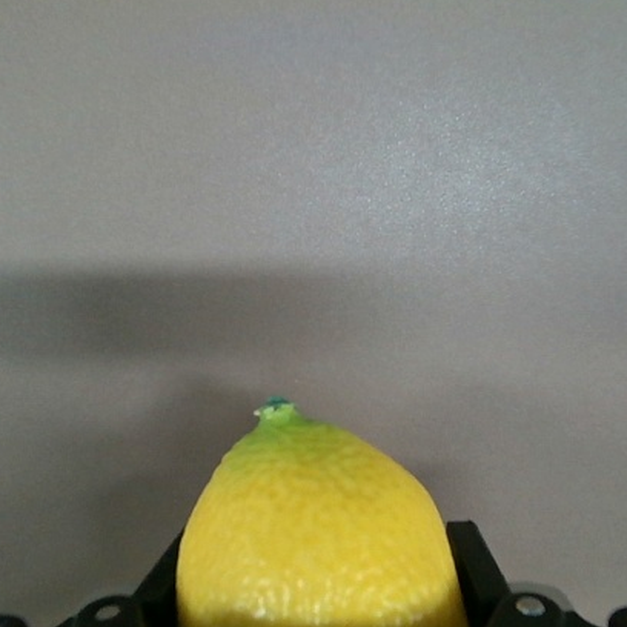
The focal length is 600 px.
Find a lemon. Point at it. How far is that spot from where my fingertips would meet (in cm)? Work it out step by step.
Where the fingertips would meet: at (333, 541), depth ≈ 16.4 cm
Lemon: at (318, 580), depth ≈ 9.7 cm
Ahead = object depth − fingertip depth = 9.7 − 16.4 = -6.7 cm
Right of the fingertips ≈ 0.2 cm
Down from the fingertips ≈ -1.8 cm
Straight-line distance = √(ahead² + right² + down²) = √((-6.7)² + 0.2² + (-1.8)²) = 6.9 cm
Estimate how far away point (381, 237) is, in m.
0.19
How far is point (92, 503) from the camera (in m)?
0.20
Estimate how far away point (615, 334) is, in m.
0.21
